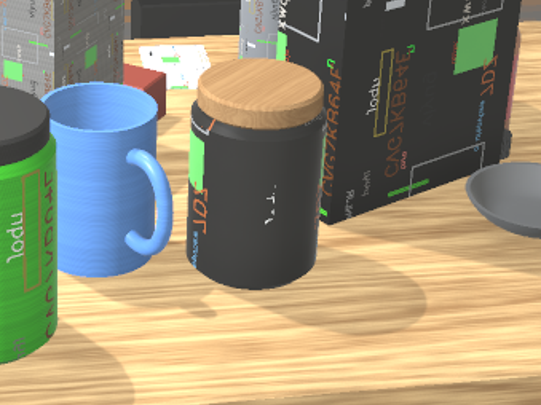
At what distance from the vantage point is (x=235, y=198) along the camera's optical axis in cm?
92.6

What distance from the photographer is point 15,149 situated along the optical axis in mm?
814

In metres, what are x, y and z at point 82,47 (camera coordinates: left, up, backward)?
(0.124, 0.103, -1.035)

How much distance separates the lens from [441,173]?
1090 millimetres

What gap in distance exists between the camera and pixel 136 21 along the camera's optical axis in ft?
9.445

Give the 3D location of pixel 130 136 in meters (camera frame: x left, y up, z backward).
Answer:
(0.083, 0.039, -0.925)

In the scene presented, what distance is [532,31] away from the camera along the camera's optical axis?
136.2cm

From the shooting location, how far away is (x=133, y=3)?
290.3 centimetres

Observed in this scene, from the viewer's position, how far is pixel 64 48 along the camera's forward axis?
101.4 cm

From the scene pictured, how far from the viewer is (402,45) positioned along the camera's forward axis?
1011mm

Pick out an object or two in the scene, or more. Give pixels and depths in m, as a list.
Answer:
- jar (256,173): 0.916 m
- bowl (538,200): 1.078 m
